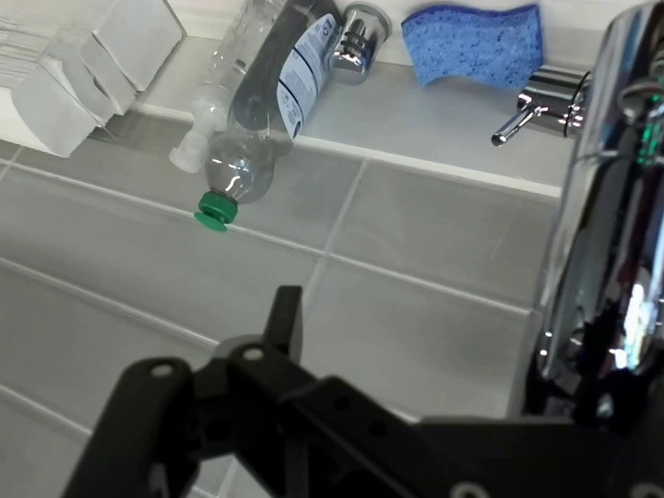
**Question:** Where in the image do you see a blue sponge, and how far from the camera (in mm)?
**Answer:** (x=472, y=45), 417 mm

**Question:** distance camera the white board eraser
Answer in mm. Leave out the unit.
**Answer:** white board eraser not visible

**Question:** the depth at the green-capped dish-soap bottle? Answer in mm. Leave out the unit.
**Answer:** 412

